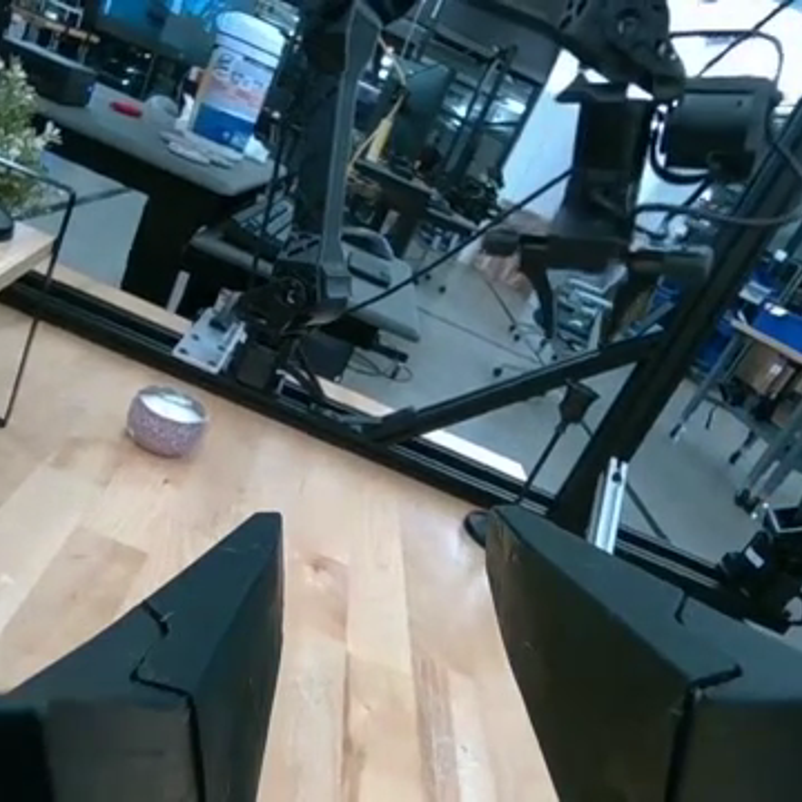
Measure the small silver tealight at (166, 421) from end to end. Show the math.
Actual size: about 5.9 cm
Endpoints: (131, 404), (199, 438)
Apparent size = sqrt((199 - 131)^2 + (438 - 404)^2) = 76 px
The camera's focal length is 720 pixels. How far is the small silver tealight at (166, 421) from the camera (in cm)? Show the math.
Depth = focal length * actual size / apparent size = 720 * 5.9 / 76 = 55.9 cm
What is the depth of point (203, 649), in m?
0.065
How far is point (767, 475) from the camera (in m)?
4.790
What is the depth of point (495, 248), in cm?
62.0
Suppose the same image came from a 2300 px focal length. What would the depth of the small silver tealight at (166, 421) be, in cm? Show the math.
Depth = focal length * actual size / apparent size = 2300 * 5.9 / 76 = 178.6 cm
